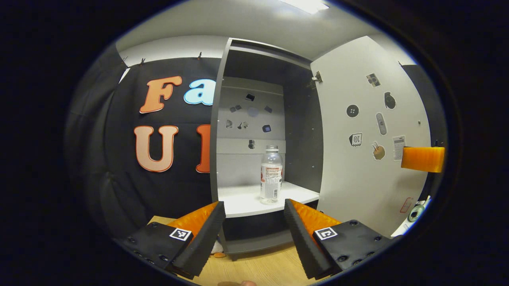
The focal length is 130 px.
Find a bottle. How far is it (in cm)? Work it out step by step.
Location: (271, 160)
Opposite edges: (261, 174), (282, 175)
Apparent size = √((282 − 261)² + (175 − 174)²) = 21 px
Real size ≈ 6.0 cm
Distance = focal length × real size ÷ apparent size = 130 × 6.0 ÷ 21 = 37.1 cm
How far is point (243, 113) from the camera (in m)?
0.605
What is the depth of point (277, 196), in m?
0.349
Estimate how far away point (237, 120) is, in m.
0.592
